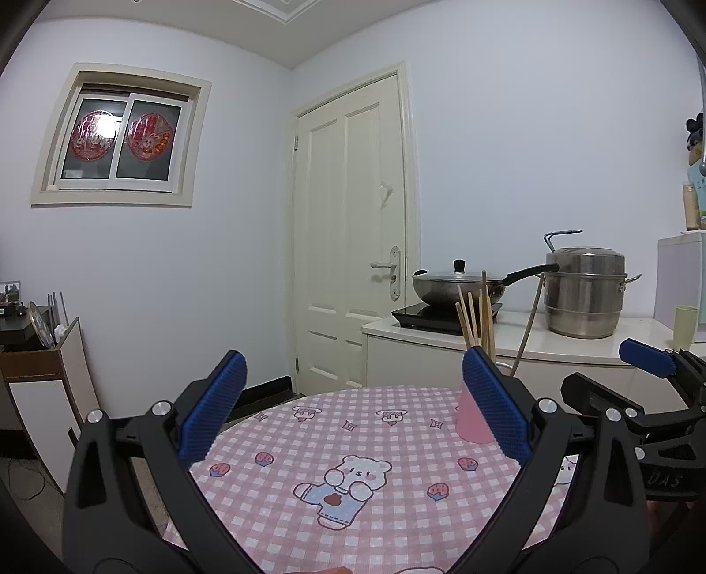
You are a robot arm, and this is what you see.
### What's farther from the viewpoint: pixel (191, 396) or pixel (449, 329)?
pixel (449, 329)

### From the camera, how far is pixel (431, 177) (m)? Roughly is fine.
approximately 1.15 m

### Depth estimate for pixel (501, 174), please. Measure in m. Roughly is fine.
approximately 0.95 m

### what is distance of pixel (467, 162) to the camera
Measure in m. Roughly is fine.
approximately 1.03 m

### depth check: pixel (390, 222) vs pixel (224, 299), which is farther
pixel (224, 299)

